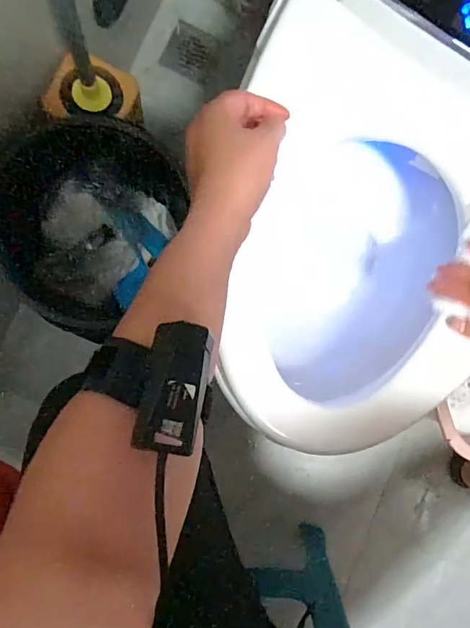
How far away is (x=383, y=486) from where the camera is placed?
921mm

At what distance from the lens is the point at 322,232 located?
0.686m

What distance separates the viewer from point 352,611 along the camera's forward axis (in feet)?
3.064

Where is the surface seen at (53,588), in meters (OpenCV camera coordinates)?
(-0.094, 0.143, 0.240)

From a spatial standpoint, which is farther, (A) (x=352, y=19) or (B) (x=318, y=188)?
(B) (x=318, y=188)

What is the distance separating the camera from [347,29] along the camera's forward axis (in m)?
0.492

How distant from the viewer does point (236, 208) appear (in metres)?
0.331

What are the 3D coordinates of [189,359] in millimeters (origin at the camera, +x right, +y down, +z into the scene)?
(-24, 25, 251)

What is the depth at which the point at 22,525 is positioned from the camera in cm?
25.7

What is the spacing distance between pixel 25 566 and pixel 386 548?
0.886 m

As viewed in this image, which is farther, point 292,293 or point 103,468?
point 292,293

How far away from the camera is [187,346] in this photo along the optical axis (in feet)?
0.830

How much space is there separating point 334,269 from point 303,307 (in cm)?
7.5

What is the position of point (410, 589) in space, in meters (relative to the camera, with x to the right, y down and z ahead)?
(0.370, 0.580, 0.925)

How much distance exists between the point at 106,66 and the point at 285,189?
27.5 cm

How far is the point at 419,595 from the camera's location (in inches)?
36.24

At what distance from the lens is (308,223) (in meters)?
0.682

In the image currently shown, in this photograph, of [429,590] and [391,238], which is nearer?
[391,238]

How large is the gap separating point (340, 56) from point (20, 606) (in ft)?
1.792

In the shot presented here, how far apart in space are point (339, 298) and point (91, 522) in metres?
0.508

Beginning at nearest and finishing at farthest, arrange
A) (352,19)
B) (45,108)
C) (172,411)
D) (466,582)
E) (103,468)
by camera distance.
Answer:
(172,411) < (103,468) < (352,19) < (45,108) < (466,582)

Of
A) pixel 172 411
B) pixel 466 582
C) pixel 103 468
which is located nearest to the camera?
pixel 172 411

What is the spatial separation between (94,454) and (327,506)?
2.522 feet
